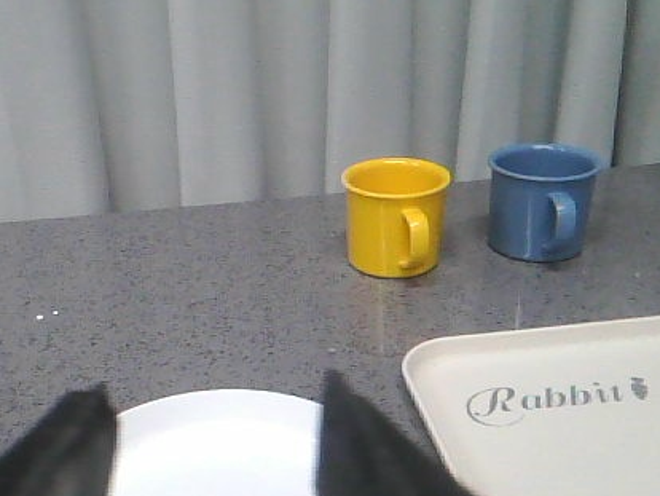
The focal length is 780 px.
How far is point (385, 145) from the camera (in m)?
0.73
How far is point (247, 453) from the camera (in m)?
0.41
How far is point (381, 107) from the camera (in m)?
0.71
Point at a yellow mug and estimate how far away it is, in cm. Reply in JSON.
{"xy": [405, 240], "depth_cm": 55.9}
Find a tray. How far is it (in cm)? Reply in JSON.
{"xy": [587, 429], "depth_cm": 40.7}
